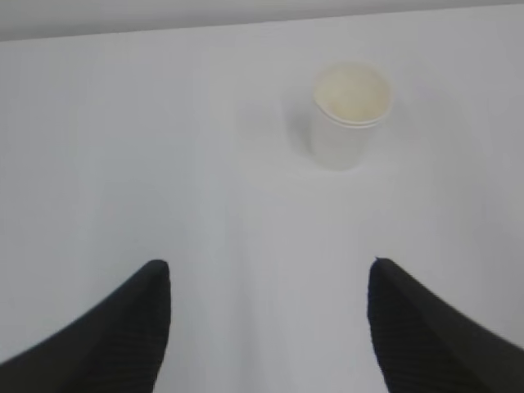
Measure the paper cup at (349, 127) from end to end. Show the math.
Actual size: about 10.0 cm
Edge pixels: (345, 169), (356, 63)
Size in pixels = sqrt((356 - 345)^2 + (169 - 63)^2) = 107 px
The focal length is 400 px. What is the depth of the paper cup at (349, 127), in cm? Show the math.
Distance = focal length * actual size / size in pixels = 400 * 10.0 / 107 = 37.4 cm
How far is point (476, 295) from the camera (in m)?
0.332
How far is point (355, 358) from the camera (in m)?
0.306
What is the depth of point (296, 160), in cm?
40.7
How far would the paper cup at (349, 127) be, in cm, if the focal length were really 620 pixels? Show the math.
Distance = focal length * actual size / size in pixels = 620 * 10.0 / 107 = 57.9 cm
